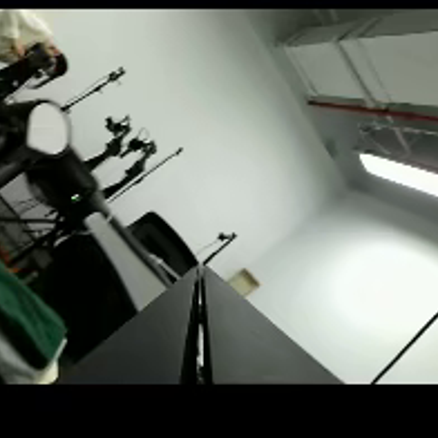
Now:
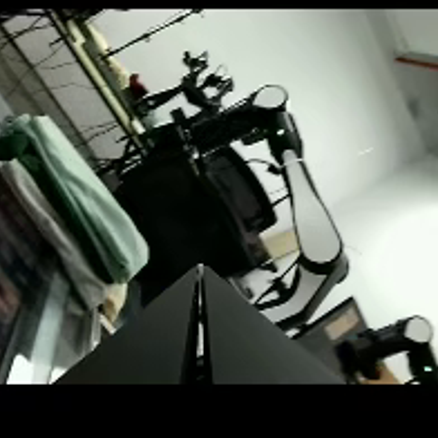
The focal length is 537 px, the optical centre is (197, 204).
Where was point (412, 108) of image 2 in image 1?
[329, 148]
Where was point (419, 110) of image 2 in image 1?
[335, 149]
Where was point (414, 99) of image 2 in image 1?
[330, 139]
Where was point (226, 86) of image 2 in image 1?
[149, 149]
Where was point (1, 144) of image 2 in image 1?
out of view
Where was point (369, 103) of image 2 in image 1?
[289, 148]
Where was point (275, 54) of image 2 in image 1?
[195, 111]
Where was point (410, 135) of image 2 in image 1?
[331, 172]
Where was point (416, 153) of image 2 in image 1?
[339, 188]
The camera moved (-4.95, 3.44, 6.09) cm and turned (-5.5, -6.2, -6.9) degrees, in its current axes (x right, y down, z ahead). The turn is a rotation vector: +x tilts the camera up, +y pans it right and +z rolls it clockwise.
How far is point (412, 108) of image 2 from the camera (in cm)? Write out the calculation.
Match in image 1: (329, 148)
Lens distortion: small
Corrected for the turn = (329, 148) rotated by (5.5, 6.2, 6.9) degrees = (404, 113)
Parallax in x = 404 − 412 = -8 px, too small to triangulate
Depth by eye ≈ 509.0 cm
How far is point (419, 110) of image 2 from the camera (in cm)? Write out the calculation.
Match in image 1: (335, 149)
Lens distortion: small
Corrected for the turn = (335, 149) rotated by (5.5, 6.2, 6.9) degrees = (410, 115)
Parallax in x = 410 − 419 = -9 px, too small to triangulate
Depth by eye ≈ 511.0 cm
